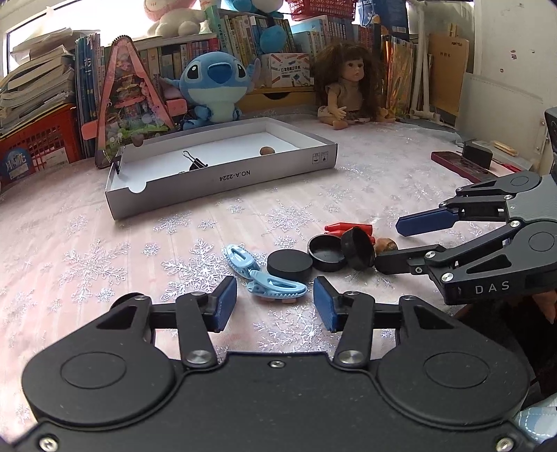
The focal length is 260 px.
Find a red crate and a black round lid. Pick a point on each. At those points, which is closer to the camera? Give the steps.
Red crate: at (302, 10), depth: about 59.7 cm
Black round lid: at (287, 264), depth: about 18.3 cm
Compare the depths: 18.3 < 59.7
Answer: black round lid
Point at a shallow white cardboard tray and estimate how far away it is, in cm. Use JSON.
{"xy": [153, 184], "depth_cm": 25.1}
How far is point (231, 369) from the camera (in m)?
0.056
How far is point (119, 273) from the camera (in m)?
0.186
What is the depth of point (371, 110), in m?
0.617
